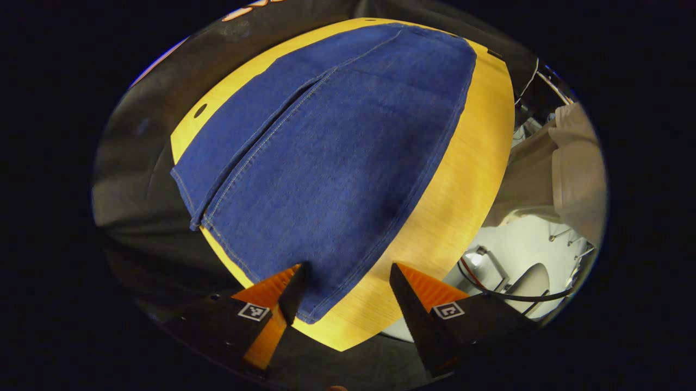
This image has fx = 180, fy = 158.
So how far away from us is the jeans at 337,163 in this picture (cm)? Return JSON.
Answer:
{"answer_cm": 14.9}
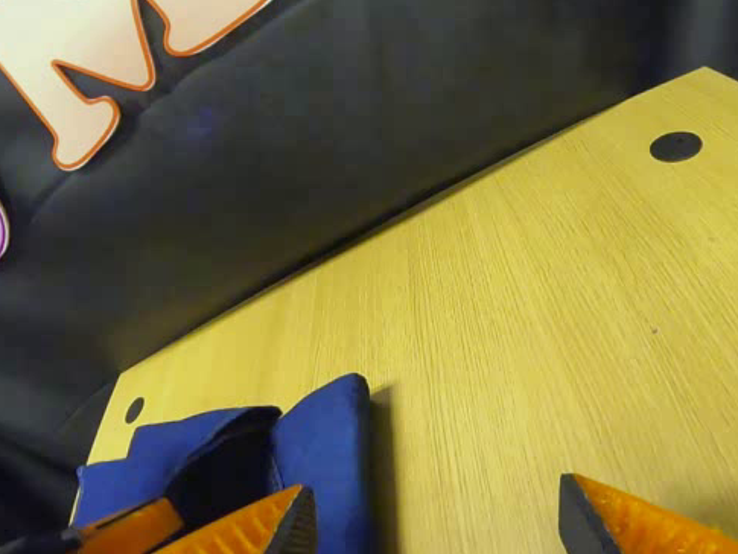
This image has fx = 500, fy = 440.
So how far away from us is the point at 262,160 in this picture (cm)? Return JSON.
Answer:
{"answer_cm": 54.9}
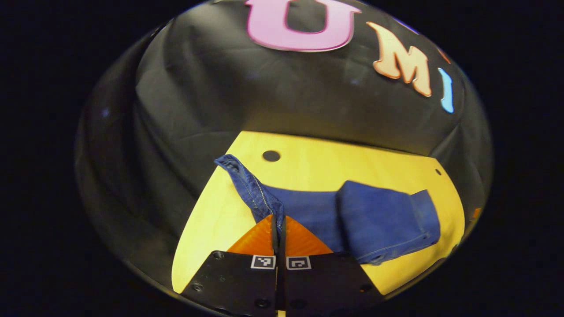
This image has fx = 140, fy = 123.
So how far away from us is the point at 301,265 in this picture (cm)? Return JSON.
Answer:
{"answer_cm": 6.2}
